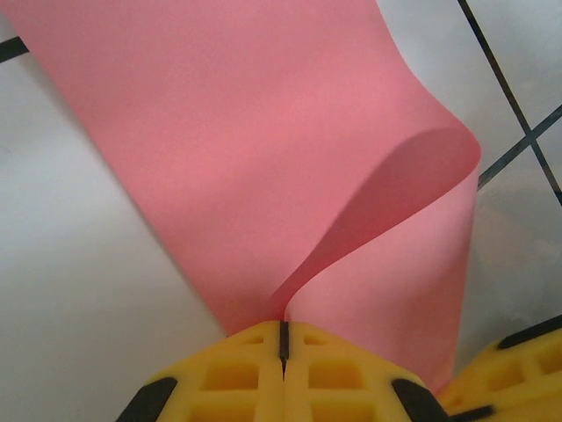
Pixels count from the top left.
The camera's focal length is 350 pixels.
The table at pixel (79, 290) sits 8.1 cm from the camera.
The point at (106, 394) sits 8.1 cm from the camera.
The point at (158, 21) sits 9.0 cm from the camera.
